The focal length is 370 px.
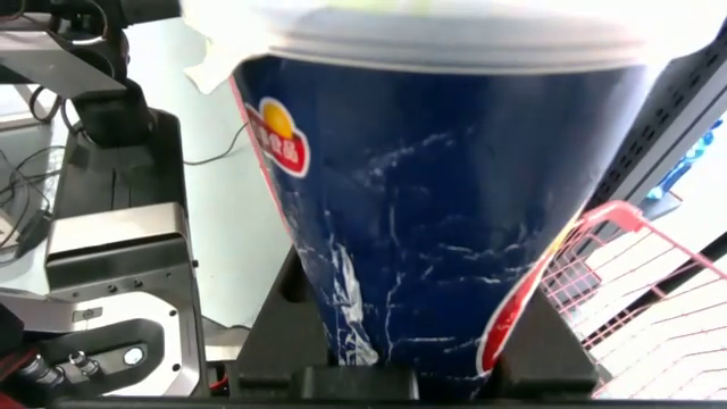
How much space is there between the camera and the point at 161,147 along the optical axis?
1.587 ft

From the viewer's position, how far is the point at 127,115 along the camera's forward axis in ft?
1.473

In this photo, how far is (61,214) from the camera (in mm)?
400

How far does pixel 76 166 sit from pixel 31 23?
15.8cm

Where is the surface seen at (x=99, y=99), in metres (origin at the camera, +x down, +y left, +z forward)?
(-0.122, 0.300, 0.422)

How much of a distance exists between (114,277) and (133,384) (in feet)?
0.370

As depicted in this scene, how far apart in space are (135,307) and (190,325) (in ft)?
0.183

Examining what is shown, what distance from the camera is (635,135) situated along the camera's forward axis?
1.505 ft

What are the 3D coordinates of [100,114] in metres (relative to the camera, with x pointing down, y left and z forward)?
(-0.108, 0.307, 0.433)

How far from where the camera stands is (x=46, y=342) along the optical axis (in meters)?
0.322

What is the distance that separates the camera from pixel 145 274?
0.393m

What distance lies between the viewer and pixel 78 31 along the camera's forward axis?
1.253 feet

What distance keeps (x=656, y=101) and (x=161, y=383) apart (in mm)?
594

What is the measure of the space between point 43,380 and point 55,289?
91mm

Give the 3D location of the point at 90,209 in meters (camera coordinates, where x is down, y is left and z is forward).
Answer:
(0.004, 0.302, 0.410)

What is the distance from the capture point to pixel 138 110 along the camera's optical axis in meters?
0.456

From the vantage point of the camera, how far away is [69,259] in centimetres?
36.9

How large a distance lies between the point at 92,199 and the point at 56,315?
139 mm
